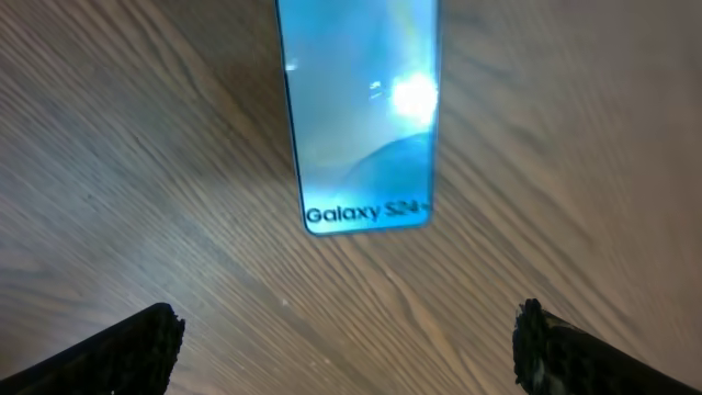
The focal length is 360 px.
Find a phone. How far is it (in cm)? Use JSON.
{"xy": [359, 43], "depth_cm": 16.7}
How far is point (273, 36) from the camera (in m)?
0.172
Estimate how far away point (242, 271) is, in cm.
22.6
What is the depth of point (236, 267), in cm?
22.4
